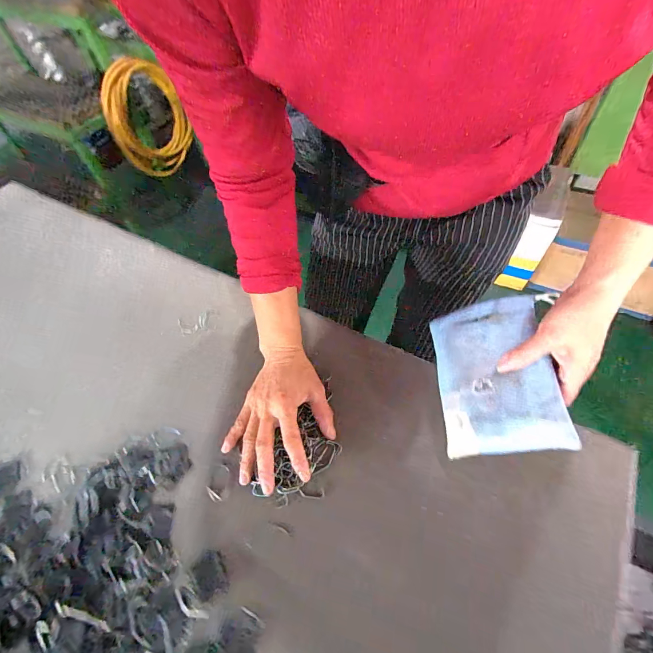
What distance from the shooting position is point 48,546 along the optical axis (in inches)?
13.75

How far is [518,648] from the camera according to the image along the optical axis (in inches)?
11.61

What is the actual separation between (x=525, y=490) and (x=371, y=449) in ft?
0.54

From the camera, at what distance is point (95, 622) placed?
11.81 inches

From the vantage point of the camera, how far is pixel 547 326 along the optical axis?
33.3 centimetres

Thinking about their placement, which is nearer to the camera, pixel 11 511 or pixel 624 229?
pixel 624 229

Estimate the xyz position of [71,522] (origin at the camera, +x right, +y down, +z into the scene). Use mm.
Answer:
(-267, 205, 360)

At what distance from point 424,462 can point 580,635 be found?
0.589ft

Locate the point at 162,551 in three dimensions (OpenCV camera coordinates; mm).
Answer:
(-163, 222, 340)

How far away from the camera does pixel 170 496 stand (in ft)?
1.22

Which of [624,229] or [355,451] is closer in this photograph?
[624,229]

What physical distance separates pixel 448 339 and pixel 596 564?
0.806 ft

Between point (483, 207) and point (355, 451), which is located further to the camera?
point (483, 207)

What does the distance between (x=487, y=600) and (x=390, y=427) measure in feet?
0.57

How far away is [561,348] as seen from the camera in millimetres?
325

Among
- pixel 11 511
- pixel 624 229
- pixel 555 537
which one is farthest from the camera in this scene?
pixel 11 511

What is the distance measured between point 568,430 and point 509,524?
11.4 centimetres

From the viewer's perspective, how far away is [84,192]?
1.64 metres

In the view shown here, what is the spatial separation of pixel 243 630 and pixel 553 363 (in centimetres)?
38.5

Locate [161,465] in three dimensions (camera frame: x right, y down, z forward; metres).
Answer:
(-0.185, 0.156, 0.386)

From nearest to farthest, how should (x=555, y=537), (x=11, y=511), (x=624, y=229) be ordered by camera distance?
1. (x=624, y=229)
2. (x=555, y=537)
3. (x=11, y=511)

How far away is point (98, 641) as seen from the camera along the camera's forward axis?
0.961ft

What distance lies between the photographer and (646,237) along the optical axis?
0.30 metres
